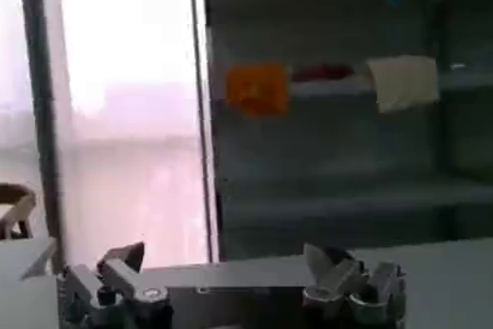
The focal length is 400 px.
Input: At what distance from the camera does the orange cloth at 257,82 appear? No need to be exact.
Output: 1146 mm
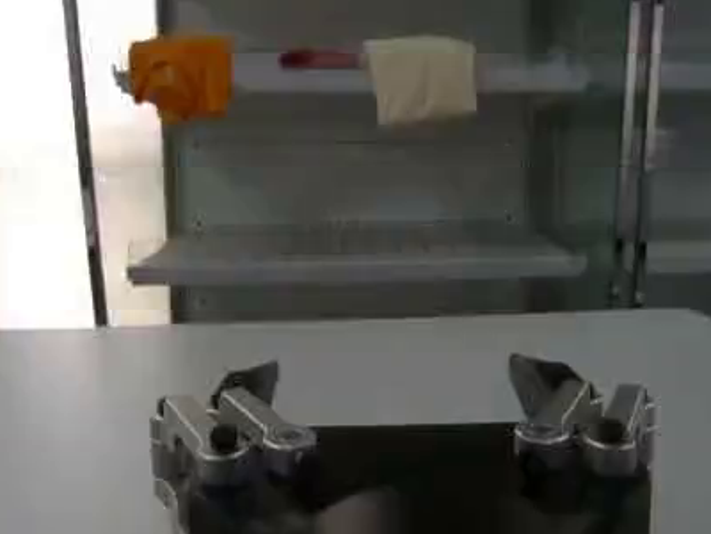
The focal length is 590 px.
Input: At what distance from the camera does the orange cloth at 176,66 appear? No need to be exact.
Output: 1064 mm
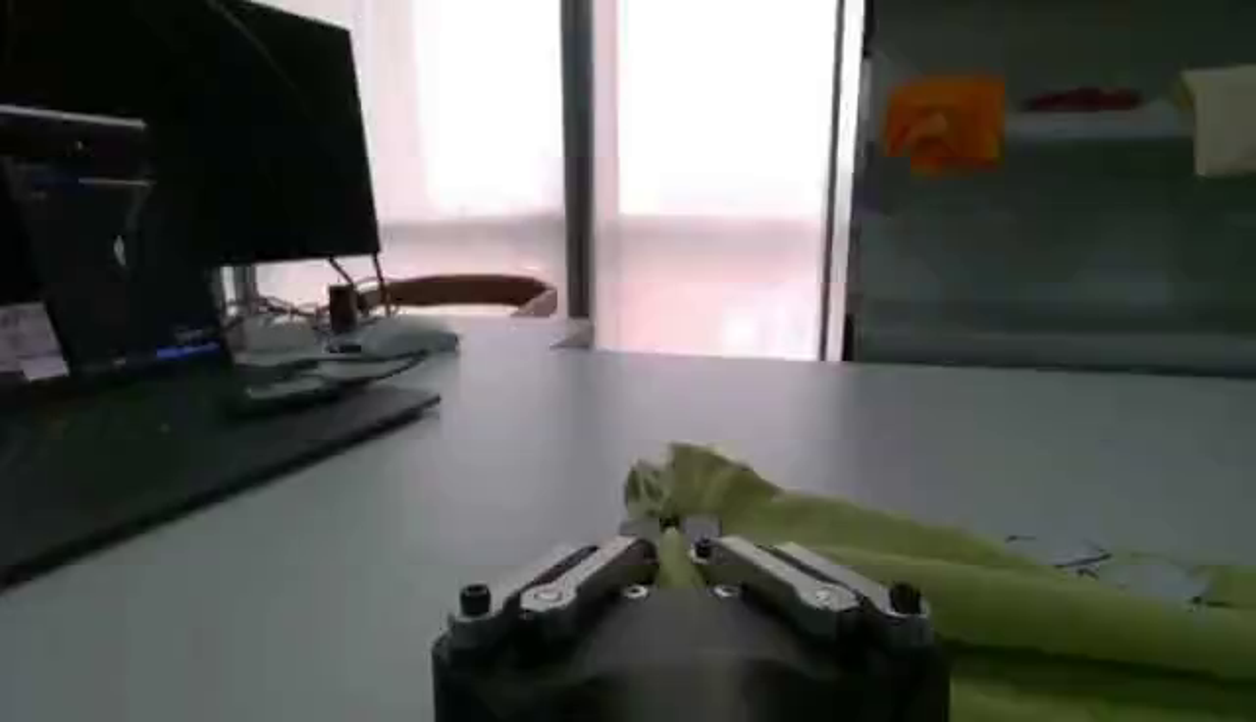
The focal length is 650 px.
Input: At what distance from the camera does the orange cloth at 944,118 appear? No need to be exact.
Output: 1052 mm
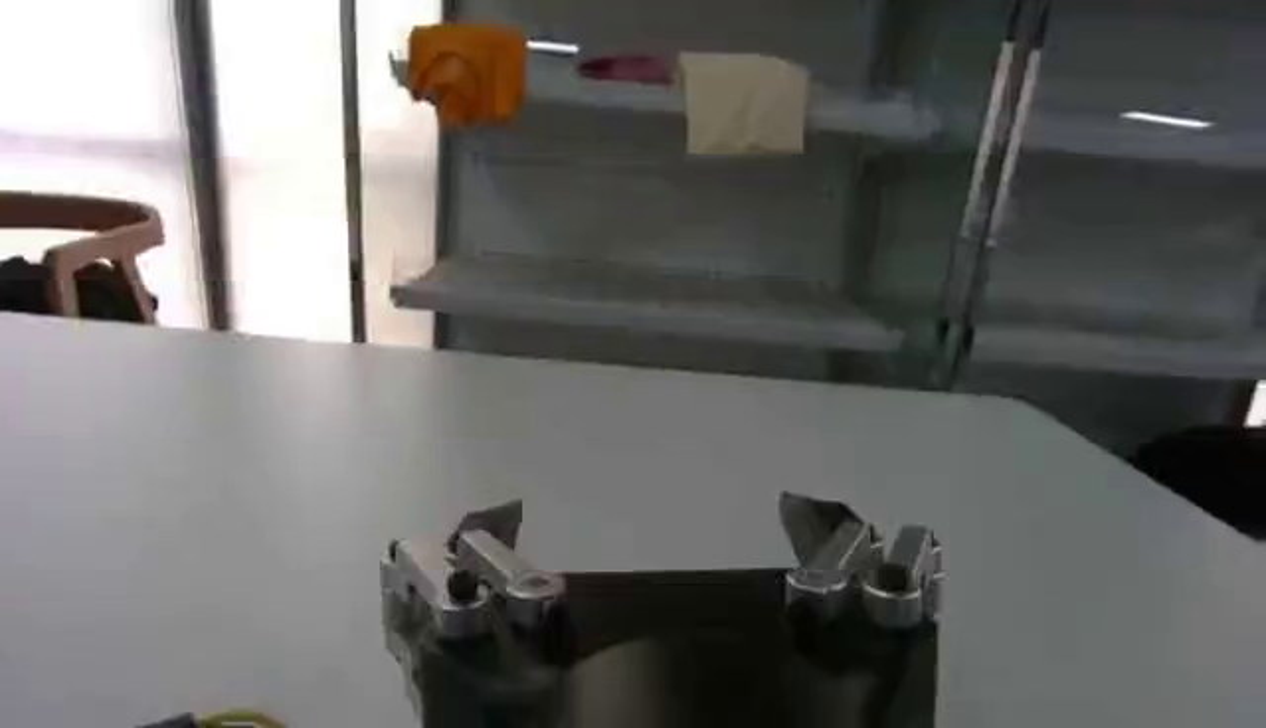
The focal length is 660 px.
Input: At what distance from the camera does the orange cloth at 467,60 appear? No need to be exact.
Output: 1025 mm
